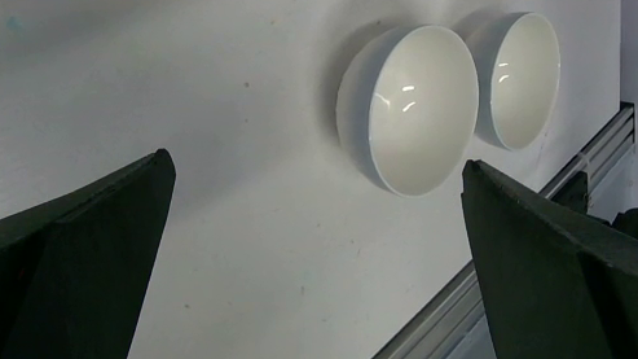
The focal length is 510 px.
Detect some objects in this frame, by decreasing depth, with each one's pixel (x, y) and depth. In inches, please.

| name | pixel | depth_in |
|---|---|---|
| white bowl | [517, 56] | 18.4 |
| white bowl | [407, 109] | 16.1 |

